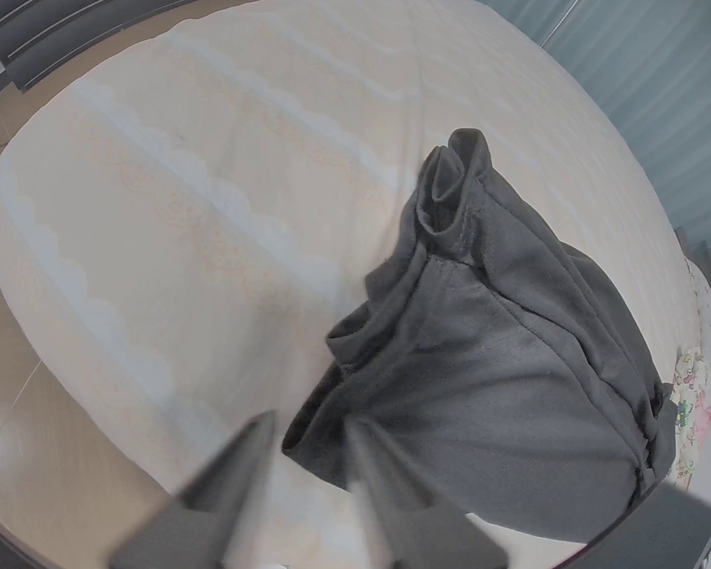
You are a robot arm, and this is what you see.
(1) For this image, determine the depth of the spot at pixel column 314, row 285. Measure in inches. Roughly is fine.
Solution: 4
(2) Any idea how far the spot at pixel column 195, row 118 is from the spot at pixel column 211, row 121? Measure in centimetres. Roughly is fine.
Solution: 1
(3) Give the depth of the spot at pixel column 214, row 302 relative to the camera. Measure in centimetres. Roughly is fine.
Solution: 9
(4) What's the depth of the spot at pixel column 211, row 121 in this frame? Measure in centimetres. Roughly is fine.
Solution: 11
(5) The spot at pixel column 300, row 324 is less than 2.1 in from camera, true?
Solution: no
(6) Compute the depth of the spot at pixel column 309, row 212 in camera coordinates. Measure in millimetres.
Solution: 117
